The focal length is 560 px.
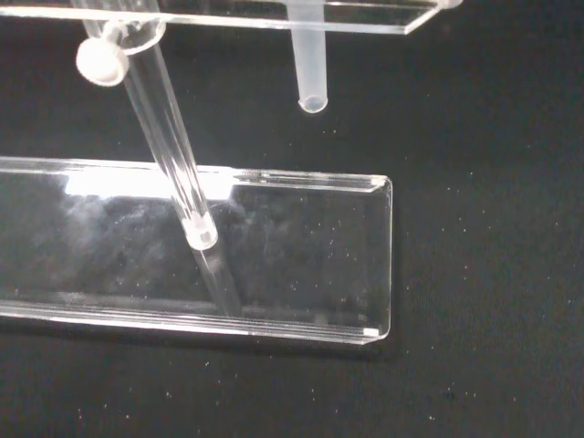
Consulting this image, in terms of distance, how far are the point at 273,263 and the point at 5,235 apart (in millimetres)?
149

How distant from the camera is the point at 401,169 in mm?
323

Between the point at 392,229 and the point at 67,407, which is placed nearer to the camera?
the point at 67,407

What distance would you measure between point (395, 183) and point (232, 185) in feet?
0.307

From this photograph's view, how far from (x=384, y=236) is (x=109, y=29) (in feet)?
0.595

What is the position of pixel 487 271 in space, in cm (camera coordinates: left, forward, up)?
(-9.8, 28.4, -2.6)

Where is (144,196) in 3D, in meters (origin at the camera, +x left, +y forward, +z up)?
(0.085, 0.317, 0.013)

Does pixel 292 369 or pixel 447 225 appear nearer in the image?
pixel 292 369

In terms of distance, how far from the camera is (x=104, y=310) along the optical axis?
0.280 metres

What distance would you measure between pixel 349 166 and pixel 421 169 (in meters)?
0.041

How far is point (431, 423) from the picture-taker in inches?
9.66

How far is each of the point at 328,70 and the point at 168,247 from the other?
0.164 metres

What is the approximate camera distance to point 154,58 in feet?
0.624

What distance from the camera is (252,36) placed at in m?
0.396

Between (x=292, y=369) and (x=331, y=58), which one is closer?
(x=292, y=369)

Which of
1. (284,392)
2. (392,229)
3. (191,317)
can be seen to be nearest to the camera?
(284,392)

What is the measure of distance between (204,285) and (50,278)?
3.18 inches

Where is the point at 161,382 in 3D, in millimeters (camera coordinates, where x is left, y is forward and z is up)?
(62, 261, -76)

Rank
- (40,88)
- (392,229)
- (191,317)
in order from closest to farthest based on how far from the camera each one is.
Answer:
(191,317) < (392,229) < (40,88)

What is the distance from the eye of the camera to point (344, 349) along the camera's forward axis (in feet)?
0.871

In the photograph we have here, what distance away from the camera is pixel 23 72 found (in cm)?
38.5

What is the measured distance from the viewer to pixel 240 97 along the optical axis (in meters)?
0.363

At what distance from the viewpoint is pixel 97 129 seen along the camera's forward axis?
0.352m
